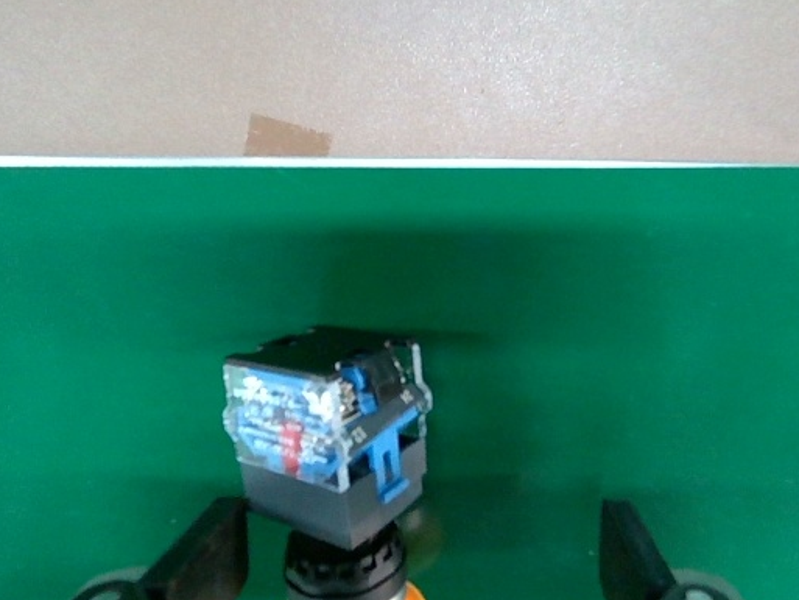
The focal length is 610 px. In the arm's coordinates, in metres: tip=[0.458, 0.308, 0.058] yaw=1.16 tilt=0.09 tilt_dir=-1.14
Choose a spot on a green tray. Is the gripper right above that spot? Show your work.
Green tray: at (720, 348)
Going straight down, the gripper lands at: (430, 515)
Error right in the image ≈ 0.074 m
Error up in the image ≈ 0.048 m
Image right, in the arm's axes = (cos(yaw), sin(yaw)) = (cos(1.16), sin(1.16)) = (0.399, 0.917)
Image up, in the arm's axes = (-sin(yaw), cos(yaw)) = (-0.917, 0.399)
Move = error right × image right + error up × image up = 0.074 × (0.399, 0.917) + 0.048 × (-0.917, 0.399) = (-0.014, 0.087) m
New position = tip + move = (0.458, 0.308) + (-0.014, 0.087) = (0.444, 0.395) m
Length of the move = √((-0.014)² + 0.087²) = 0.088 m
Lined up (within 0.02 m)? 0.088 ≥ 0.02, so no
